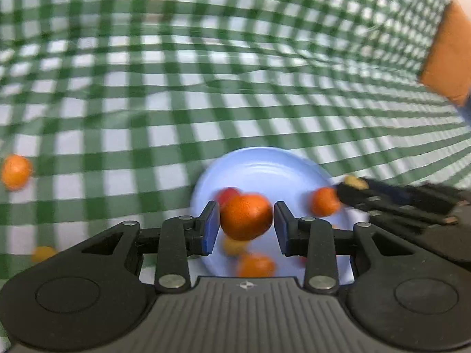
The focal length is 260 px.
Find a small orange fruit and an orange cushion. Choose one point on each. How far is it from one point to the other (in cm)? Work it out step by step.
Small orange fruit: at (247, 215), depth ~ 14.2 cm
Orange cushion: at (458, 48), depth ~ 75.7 cm
Offset across the image ~ 100.7 cm
Depth offset = 75.7 - 14.2 = 61.5 cm
Total distance = sqrt(offset across the image**2 + depth offset**2) = sqrt(100.7**2 + 61.5**2) = 118.0 cm
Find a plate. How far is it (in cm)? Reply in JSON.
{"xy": [277, 174], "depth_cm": 33.3}
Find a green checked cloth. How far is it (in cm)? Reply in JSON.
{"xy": [151, 47], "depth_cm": 41.7}
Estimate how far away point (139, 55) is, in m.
0.395
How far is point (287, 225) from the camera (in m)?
0.109
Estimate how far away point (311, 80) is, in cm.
52.8
